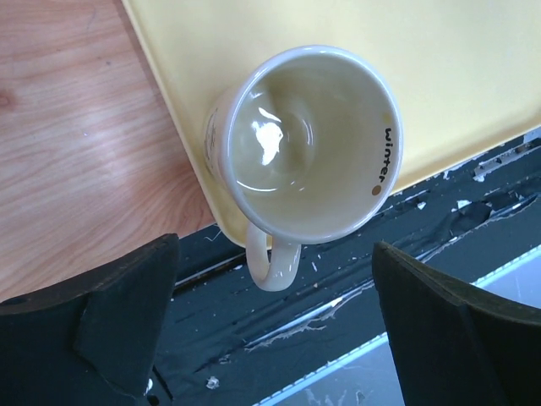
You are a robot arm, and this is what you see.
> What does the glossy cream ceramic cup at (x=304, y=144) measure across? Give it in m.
0.08 m
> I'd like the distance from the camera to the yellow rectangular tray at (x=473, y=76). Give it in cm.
26 cm
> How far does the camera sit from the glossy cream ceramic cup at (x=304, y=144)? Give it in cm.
22 cm
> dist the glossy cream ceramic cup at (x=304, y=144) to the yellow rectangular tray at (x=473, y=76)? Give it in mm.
157 mm
